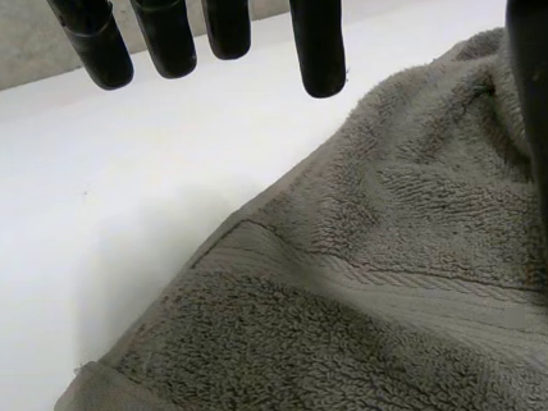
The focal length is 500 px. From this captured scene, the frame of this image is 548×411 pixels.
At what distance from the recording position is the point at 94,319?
248 mm

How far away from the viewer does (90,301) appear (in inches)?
10.20

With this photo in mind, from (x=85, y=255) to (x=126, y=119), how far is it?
18.7 cm

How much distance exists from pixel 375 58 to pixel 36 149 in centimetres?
30.0

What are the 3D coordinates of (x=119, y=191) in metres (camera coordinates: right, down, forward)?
(-0.100, -0.009, 0.338)

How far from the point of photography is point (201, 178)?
333mm

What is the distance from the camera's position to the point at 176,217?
303 mm

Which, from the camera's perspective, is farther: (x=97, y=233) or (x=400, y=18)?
(x=400, y=18)

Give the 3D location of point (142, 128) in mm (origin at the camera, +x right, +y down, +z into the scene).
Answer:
(-105, -62, 419)

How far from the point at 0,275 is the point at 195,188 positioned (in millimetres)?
117

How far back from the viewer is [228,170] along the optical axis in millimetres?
334

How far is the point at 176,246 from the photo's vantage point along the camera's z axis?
281 mm

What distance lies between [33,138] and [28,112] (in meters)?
0.09

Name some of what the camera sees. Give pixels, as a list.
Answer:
- towel (423, 322)

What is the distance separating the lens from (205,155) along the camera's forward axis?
1.175ft

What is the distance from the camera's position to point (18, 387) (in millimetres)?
223

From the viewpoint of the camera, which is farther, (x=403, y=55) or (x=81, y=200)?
(x=403, y=55)

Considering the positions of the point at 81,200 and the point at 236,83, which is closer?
the point at 81,200
